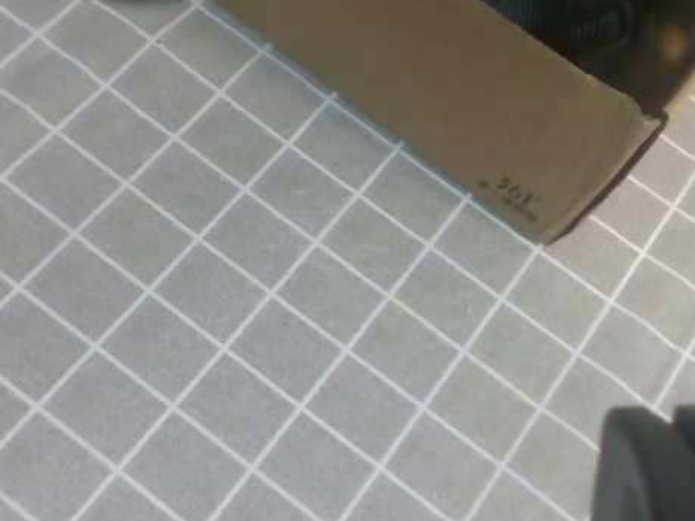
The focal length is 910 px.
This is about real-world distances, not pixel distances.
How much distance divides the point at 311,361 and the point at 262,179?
0.106m

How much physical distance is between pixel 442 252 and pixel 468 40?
11.2 centimetres

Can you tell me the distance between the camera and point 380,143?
1.691 ft

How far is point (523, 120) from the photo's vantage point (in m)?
0.454

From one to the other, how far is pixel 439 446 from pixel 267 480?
0.285 ft

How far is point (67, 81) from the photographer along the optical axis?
493 mm

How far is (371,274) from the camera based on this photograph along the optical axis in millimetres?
478

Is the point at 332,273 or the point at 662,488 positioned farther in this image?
the point at 332,273

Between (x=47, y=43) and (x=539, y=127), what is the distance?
0.877 feet

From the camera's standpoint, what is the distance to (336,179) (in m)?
0.500

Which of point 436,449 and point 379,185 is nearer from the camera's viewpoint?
point 436,449

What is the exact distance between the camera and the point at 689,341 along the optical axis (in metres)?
0.497

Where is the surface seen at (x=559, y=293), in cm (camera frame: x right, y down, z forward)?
(11.4, 1.8, 49.5)

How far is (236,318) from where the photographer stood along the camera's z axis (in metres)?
0.453

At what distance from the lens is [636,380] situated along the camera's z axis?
48.1cm

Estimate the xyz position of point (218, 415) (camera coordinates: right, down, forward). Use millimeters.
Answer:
(-61, 74, 430)

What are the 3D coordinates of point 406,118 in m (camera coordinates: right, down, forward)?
(0.032, -0.078, 0.507)

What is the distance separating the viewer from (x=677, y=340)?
0.496 m

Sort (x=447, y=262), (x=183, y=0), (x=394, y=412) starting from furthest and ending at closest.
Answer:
1. (x=183, y=0)
2. (x=447, y=262)
3. (x=394, y=412)

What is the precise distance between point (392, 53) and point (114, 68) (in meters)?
0.153

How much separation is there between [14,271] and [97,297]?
0.042 meters

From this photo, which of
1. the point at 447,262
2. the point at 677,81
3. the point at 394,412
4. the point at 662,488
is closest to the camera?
the point at 662,488

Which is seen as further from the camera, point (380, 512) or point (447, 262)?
point (447, 262)
